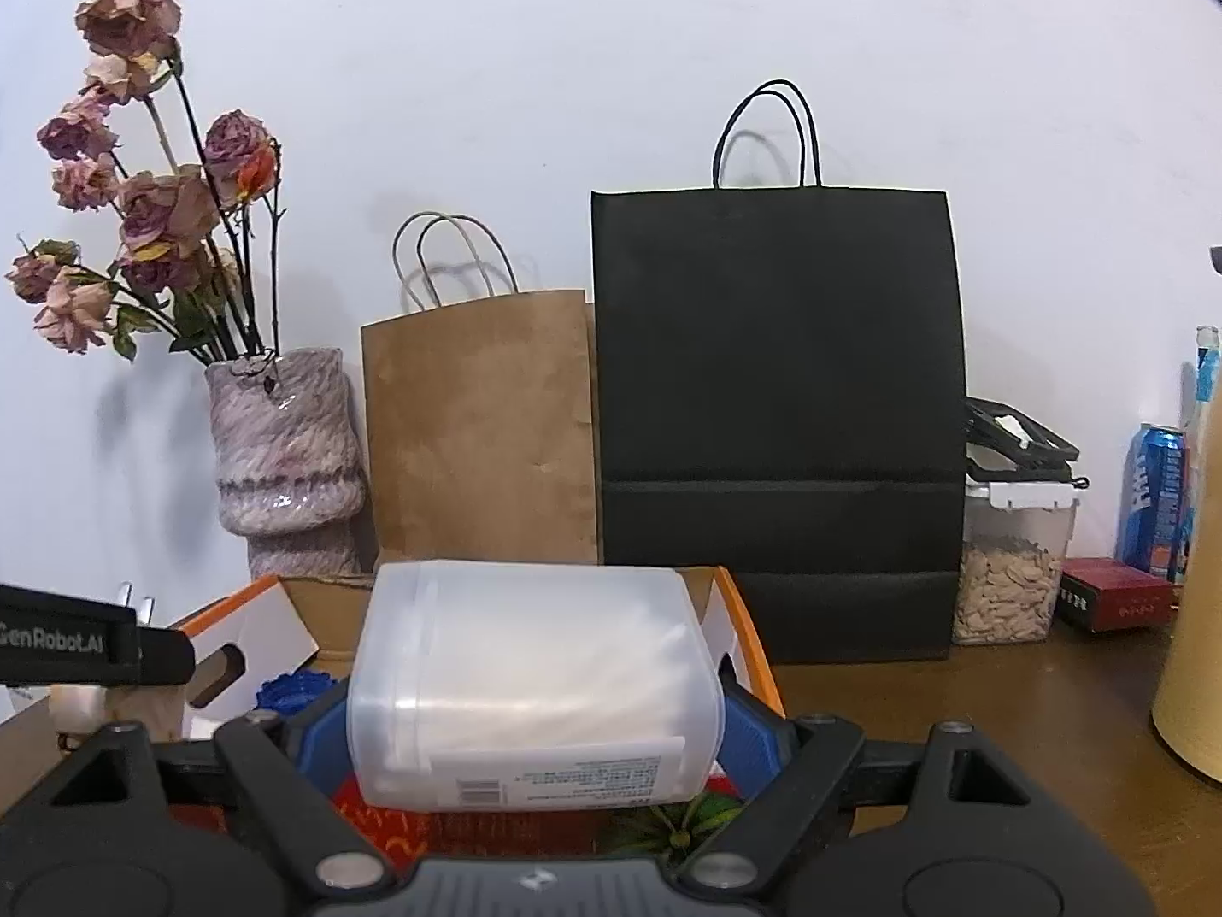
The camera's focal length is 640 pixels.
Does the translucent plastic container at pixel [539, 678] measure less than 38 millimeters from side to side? No.
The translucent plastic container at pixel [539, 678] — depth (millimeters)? About 124 millimeters.
